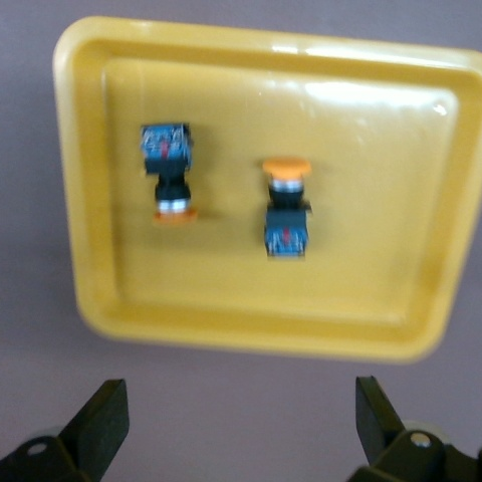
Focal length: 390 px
To line the gripper up with the tray @ (386, 201), it needs to move 11.5 centimeters right.
The tray @ (386, 201) lies ahead of the gripper tips, along the gripper axis, by 18.2 centimeters.
The tool-frame vertical offset from the gripper line to the tray @ (386, 201) comes out to 7.5 centimeters up.
